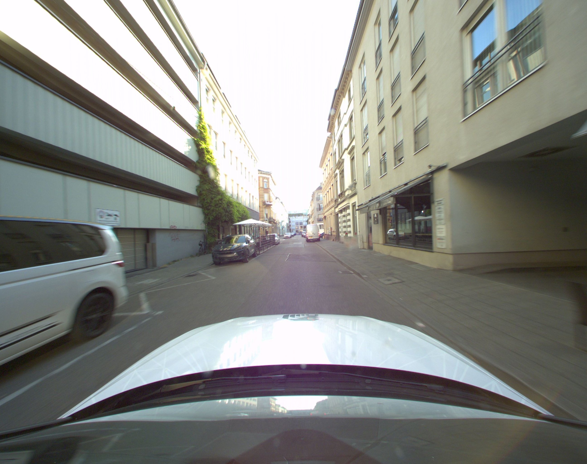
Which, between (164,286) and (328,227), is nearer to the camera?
(164,286)

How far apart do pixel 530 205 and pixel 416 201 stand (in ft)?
14.0

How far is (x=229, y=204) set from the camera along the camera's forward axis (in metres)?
17.5

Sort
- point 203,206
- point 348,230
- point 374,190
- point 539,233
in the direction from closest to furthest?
point 539,233 → point 374,190 → point 203,206 → point 348,230

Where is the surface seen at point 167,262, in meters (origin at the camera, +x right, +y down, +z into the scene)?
(-7.14, 1.68, 12.01)

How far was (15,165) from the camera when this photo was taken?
220 inches

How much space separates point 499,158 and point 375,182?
6690mm

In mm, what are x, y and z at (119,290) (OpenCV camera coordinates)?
(-3259, 1084, 4010)

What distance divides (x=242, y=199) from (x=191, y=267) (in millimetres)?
18822

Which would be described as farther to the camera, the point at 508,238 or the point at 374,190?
the point at 374,190

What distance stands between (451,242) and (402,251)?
3130 millimetres

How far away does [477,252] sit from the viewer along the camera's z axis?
6.51 meters

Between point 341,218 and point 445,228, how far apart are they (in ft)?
55.8

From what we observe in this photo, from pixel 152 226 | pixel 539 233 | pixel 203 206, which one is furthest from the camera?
pixel 203 206

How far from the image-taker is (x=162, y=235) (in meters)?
11.7

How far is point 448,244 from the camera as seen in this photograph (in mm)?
6630

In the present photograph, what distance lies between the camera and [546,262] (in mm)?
6498

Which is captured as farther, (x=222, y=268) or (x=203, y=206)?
(x=203, y=206)

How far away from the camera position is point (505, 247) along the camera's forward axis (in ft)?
21.4

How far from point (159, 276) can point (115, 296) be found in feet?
18.4

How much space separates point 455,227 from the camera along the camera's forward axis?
6.54 m

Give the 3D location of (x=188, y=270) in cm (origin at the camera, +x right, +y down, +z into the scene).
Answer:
(-524, 189, 1051)

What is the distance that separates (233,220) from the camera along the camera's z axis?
19323mm
